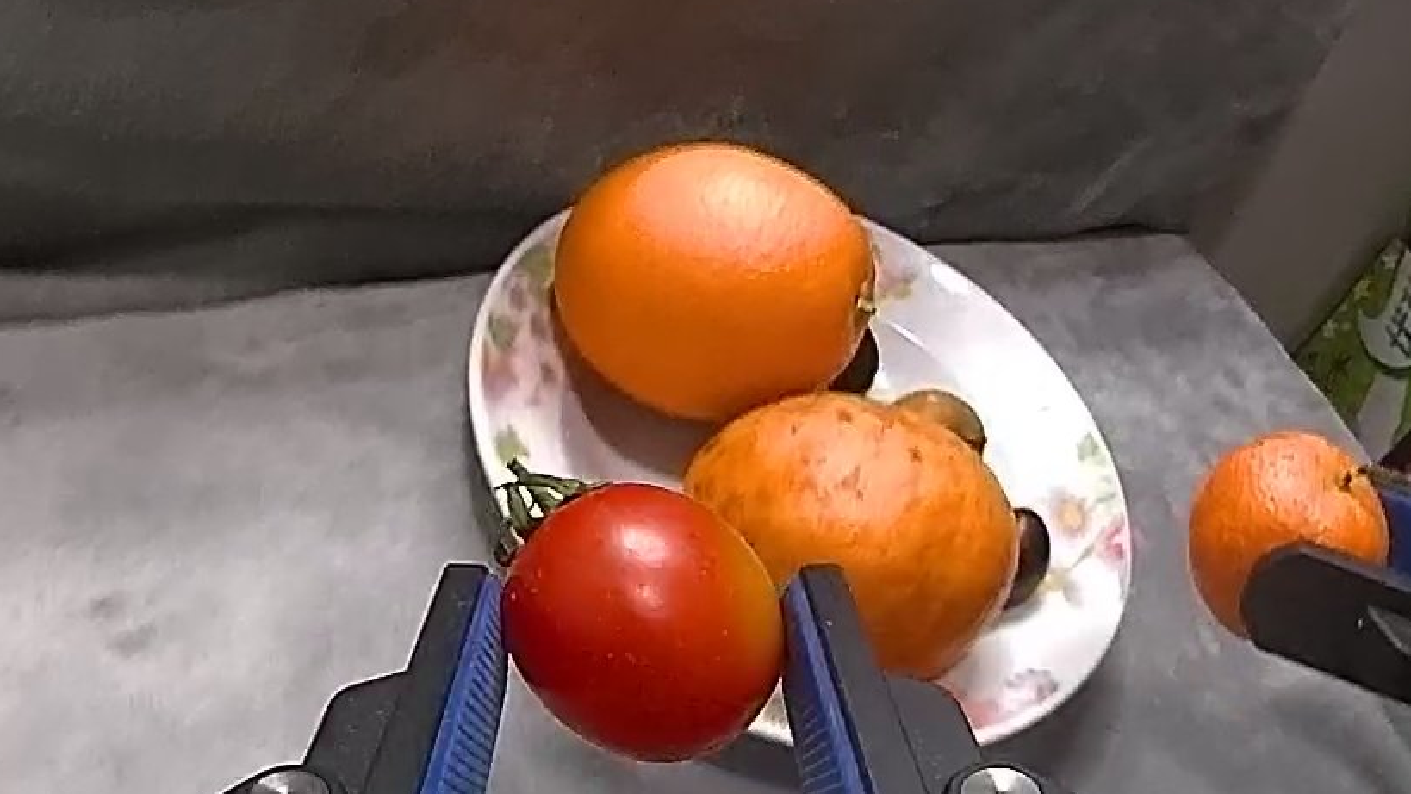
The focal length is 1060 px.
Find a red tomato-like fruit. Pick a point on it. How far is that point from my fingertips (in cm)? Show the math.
Where the fingertips would meet: at (642, 598), depth ≈ 13.1 cm
Red tomato-like fruit: at (641, 612), depth ≈ 10.9 cm
Forward = object depth - fingertip depth = 10.9 - 13.1 = -2.2 cm
Right of the fingertips ≈ 0.0 cm
Down from the fingertips ≈ -0.4 cm
Distance = sqrt(forward^2 + right^2 + down^2) = sqrt((-2.2)^2 + 0.0^2 + (-0.4)^2) = 2.2 cm
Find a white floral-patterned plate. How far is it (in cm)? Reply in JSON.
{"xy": [946, 333], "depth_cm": 31.5}
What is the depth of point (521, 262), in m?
0.266
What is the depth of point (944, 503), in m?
0.197
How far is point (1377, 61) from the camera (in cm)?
47.6
